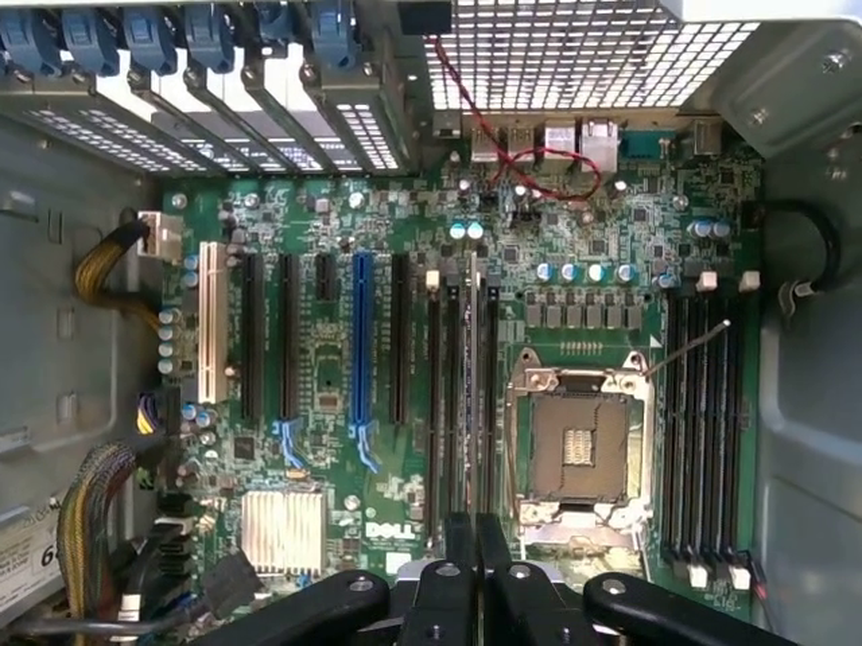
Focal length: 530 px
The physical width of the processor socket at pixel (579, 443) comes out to 0.078 m.
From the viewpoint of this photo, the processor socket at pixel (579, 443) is 0.281 m away.
